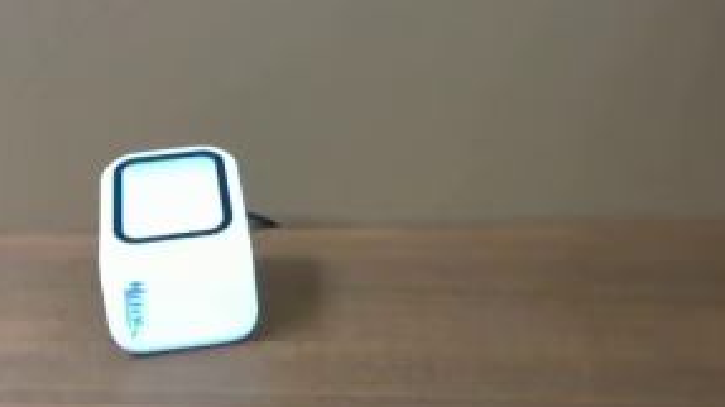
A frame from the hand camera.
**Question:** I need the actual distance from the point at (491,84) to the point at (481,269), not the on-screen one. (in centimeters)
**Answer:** About 13.0cm

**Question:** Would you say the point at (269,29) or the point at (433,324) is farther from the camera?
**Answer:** The point at (269,29)

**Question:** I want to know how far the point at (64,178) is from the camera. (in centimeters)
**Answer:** About 63.1cm

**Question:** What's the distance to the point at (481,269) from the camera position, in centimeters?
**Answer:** About 55.9cm

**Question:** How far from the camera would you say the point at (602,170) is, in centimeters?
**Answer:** About 60.7cm

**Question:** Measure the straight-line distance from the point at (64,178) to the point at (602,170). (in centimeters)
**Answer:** About 40.7cm

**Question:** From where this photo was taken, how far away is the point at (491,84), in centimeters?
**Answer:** About 58.4cm

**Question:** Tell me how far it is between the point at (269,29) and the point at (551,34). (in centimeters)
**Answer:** About 19.2cm

